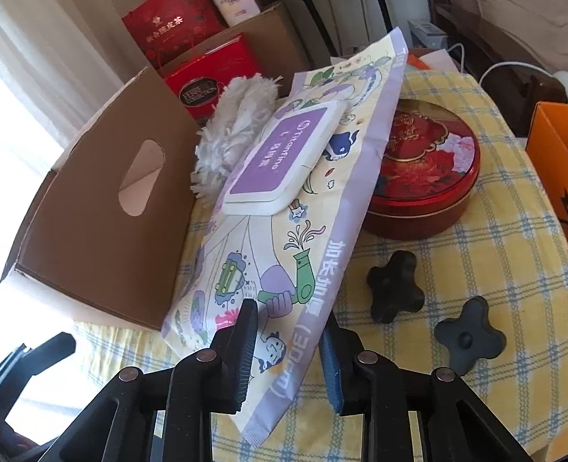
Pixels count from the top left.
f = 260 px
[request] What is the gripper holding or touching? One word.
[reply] Pack
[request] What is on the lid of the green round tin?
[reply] The round tin is red, not green, and its lid has a floral design.
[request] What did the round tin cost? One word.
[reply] Unknown
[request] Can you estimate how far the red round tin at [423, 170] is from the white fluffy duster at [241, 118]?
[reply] 17.8 cm
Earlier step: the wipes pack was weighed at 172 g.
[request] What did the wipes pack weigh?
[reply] 172 g
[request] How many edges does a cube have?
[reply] Twelve edges
